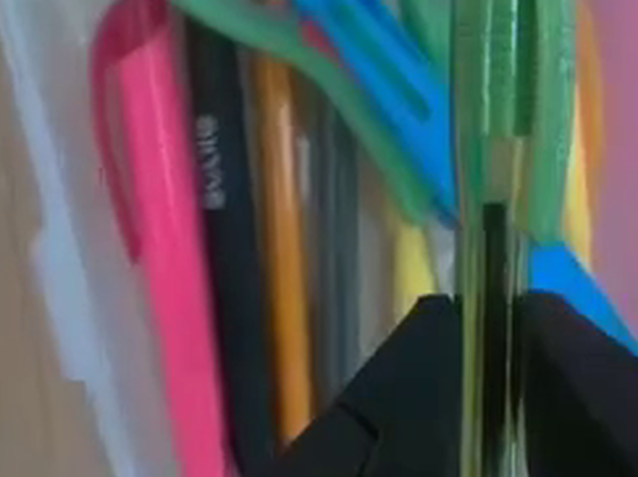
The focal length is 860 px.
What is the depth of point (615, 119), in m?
0.199
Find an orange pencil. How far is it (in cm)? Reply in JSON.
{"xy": [276, 155], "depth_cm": 16.6}
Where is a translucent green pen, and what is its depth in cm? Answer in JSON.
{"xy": [492, 100], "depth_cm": 9.5}
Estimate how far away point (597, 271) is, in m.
0.209
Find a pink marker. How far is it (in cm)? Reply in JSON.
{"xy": [158, 255], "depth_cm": 15.6}
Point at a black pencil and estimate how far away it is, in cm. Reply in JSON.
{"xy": [221, 124], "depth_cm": 16.1}
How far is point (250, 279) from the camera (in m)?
0.163
